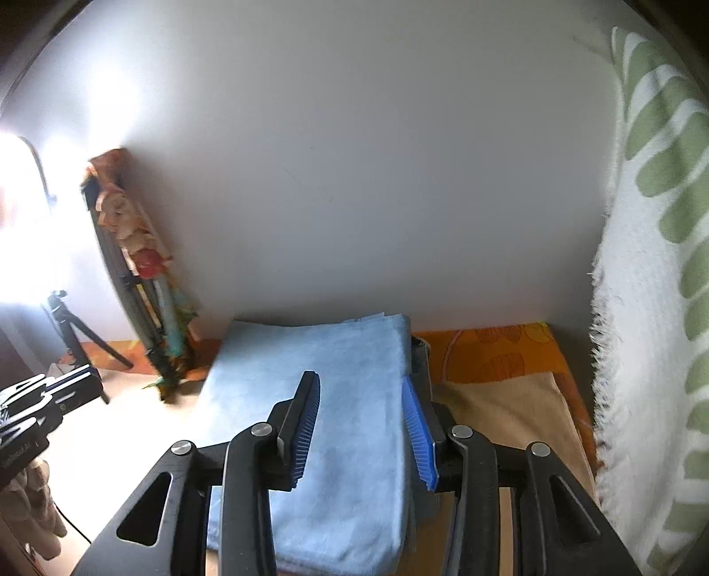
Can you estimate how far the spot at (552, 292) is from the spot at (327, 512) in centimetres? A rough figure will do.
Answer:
35 cm
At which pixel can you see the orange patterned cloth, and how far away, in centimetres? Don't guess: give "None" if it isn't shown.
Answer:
(492, 355), 31 cm
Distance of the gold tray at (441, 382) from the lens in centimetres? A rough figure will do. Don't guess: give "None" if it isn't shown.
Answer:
None
